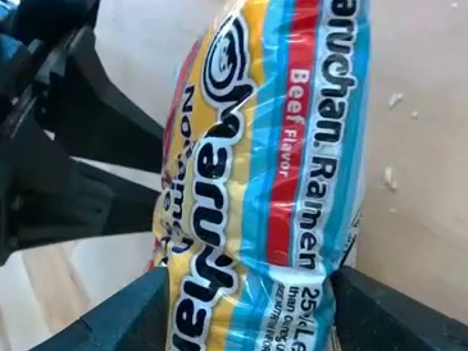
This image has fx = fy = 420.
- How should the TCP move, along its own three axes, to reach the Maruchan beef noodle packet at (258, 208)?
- Travel 0.2 centimeters left, 2.5 centimeters up and 0.5 centimeters back.
